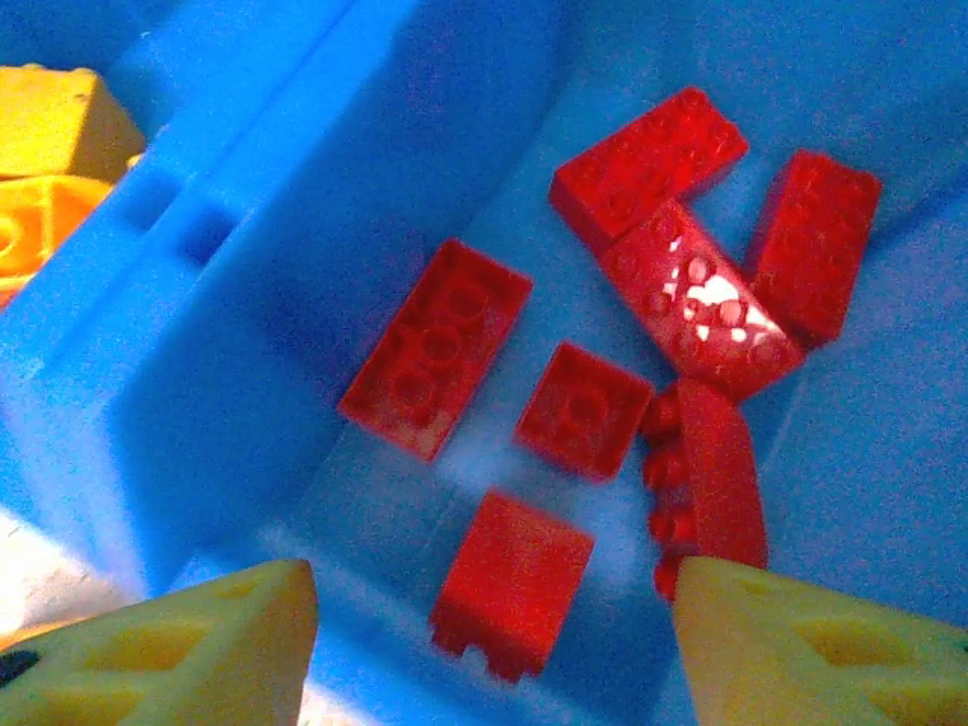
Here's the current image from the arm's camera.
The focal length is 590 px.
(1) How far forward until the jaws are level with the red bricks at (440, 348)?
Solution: 3.7 in
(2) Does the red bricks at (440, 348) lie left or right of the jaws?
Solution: left
